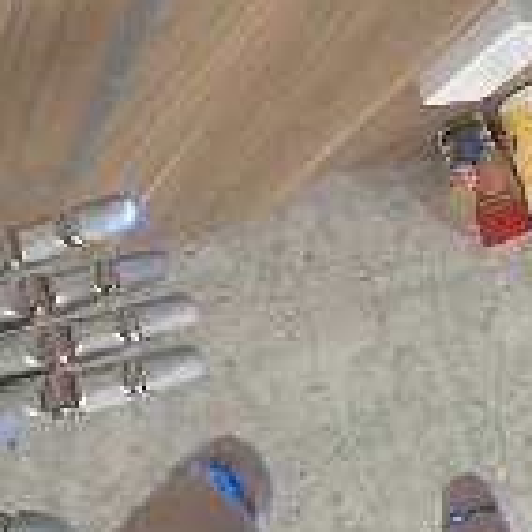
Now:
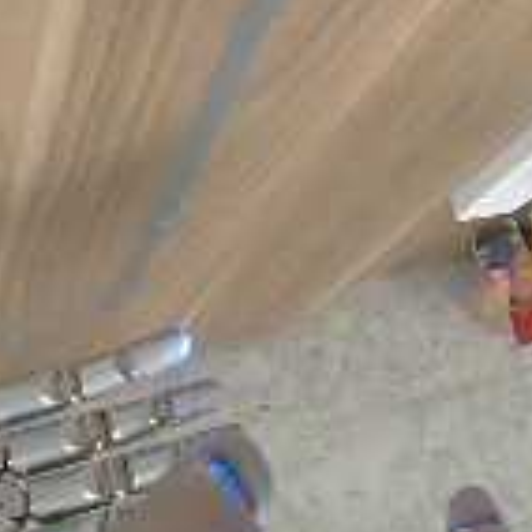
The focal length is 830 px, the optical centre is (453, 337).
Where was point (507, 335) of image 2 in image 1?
[471, 235]
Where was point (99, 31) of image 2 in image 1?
out of view
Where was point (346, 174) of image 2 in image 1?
[309, 41]
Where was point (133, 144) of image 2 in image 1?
out of view
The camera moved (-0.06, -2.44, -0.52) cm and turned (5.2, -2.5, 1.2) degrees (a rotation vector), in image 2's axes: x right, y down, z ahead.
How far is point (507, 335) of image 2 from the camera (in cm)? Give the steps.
Same point in image 1: (471, 235)
Lens distortion: small, but non-square pixels can throw off triangulation
Depth by eye ≈ 119.3 cm
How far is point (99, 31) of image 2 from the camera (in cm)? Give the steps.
Same point in image 1: out of view, so can't triangulate
Depth by eye ≈ 33.6 cm
